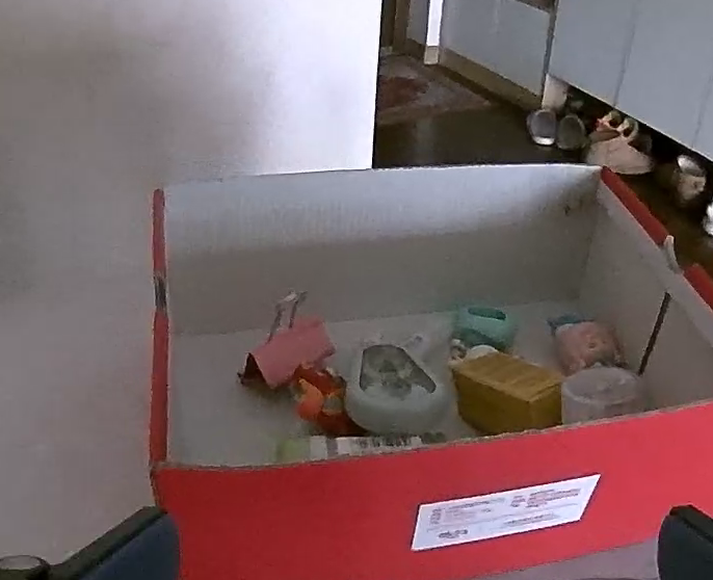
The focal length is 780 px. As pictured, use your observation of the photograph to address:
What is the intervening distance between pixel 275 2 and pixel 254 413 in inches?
34.95

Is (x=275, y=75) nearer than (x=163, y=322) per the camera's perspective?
No

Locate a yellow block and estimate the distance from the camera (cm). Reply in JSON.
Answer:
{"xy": [509, 391], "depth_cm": 37.6}

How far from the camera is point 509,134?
2535 mm

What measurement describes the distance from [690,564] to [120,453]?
342mm

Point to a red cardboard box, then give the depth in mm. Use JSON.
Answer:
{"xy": [325, 542], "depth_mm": 292}

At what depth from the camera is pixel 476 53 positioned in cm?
284.0

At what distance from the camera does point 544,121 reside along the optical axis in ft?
8.153

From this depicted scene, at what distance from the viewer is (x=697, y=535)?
0.360 ft

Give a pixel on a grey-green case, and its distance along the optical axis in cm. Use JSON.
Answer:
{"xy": [393, 380], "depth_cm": 38.4}

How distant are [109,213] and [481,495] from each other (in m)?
1.018

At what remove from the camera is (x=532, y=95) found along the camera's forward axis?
8.645 ft

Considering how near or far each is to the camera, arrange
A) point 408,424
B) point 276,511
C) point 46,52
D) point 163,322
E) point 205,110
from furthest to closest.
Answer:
point 205,110, point 46,52, point 408,424, point 163,322, point 276,511

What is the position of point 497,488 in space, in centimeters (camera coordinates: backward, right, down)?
(-29.2, 5.4, 7.7)

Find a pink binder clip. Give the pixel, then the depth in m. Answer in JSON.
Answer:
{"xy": [289, 354], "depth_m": 0.426}

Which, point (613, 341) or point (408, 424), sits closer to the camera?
point (408, 424)

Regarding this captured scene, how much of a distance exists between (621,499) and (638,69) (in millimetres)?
2128

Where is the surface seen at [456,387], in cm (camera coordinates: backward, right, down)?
(-41.9, 5.4, 5.3)

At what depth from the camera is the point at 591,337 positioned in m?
0.440

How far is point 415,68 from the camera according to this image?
2.977m

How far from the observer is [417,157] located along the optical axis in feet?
7.774

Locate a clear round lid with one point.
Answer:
[601, 393]
